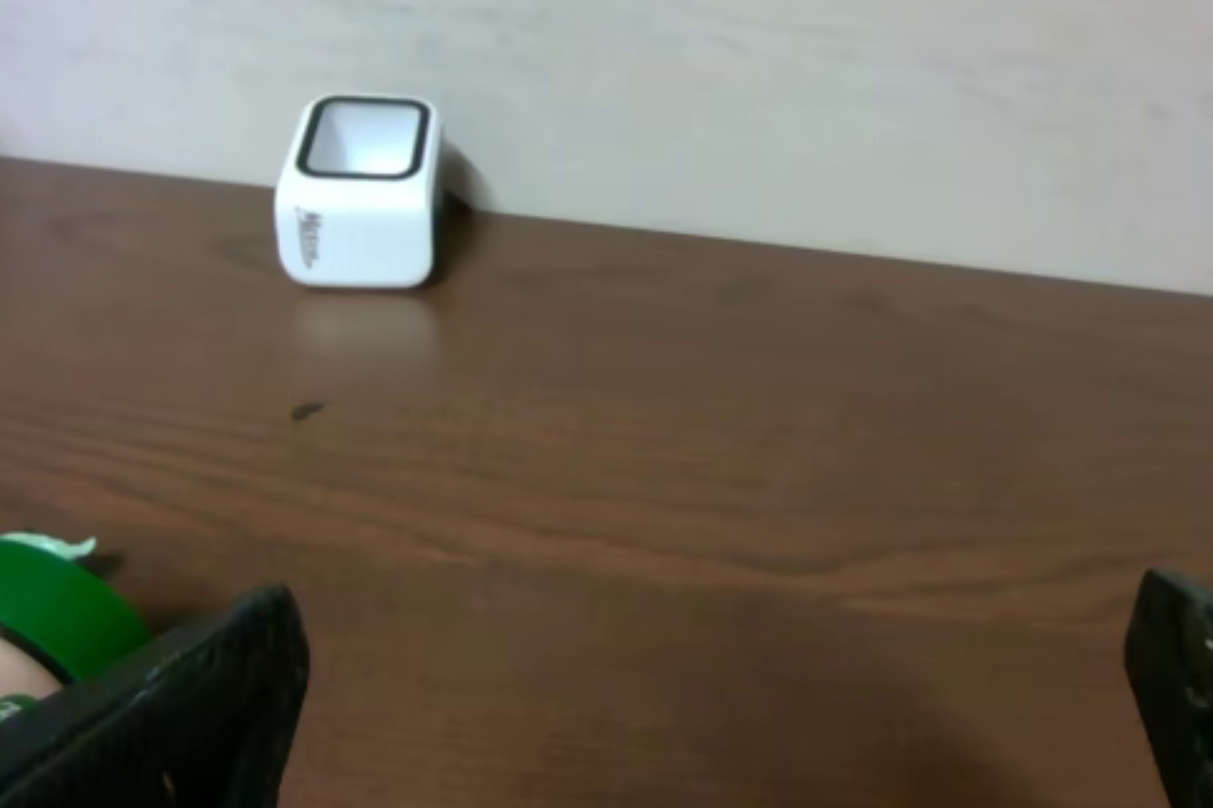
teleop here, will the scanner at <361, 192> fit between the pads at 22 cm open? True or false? True
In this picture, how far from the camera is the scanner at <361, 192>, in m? Close to 0.468 m.
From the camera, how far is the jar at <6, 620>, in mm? Roughly 206 mm.
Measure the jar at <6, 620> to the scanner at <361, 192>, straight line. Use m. ~0.308 m
